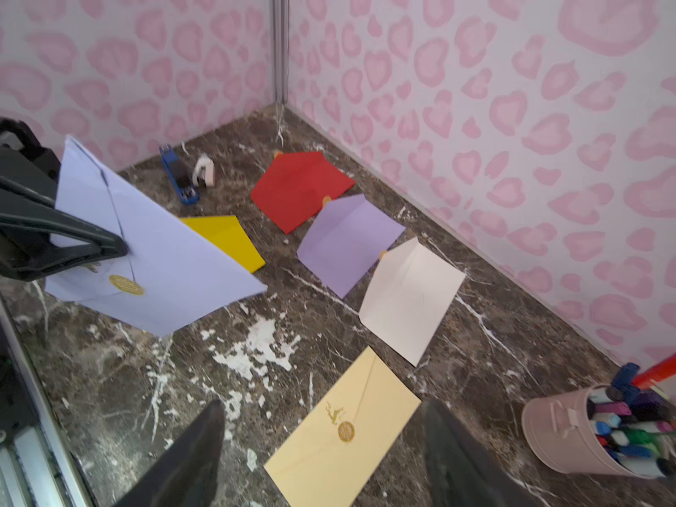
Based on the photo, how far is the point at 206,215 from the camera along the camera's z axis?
569 millimetres

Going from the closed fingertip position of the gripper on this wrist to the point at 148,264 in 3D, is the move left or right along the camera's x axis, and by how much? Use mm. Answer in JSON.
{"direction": "left", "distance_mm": 117}

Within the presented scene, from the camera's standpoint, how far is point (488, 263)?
0.62 m

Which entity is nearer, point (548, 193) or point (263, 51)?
point (548, 193)

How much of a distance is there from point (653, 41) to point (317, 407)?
1.973 ft

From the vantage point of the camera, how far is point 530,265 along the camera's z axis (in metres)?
0.59

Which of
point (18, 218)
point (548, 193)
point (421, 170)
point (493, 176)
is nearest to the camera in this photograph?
point (18, 218)

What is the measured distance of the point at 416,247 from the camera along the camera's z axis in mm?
608

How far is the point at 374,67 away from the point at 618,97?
0.40 metres

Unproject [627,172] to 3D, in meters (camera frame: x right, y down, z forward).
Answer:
(0.408, -0.107, 0.426)

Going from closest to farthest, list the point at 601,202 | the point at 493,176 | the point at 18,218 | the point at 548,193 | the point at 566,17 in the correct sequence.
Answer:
the point at 18,218 → the point at 566,17 → the point at 601,202 → the point at 548,193 → the point at 493,176

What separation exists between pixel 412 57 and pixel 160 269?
1.878 feet

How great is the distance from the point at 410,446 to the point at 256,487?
22.0 cm

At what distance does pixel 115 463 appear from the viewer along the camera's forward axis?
1.141ft

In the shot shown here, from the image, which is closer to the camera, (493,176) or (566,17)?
(566,17)

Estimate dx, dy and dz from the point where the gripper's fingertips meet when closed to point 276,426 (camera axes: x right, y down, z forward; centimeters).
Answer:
(-8.4, 17.9, 30.6)

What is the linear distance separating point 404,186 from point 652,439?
544mm

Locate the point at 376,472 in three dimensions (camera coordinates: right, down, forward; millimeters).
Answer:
(51, 281, 393)

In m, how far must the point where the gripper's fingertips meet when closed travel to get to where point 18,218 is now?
0.18

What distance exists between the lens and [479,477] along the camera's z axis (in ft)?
0.21

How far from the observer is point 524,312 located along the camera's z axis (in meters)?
0.57

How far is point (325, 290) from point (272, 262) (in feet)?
0.37

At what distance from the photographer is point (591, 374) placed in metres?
0.52

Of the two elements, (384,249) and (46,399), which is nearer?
(46,399)

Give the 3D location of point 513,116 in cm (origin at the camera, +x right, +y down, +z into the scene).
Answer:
(28.7, -21.1, 48.5)

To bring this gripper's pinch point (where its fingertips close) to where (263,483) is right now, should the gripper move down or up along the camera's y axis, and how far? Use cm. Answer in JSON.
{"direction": "down", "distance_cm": 23.0}

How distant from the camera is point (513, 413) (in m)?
0.47
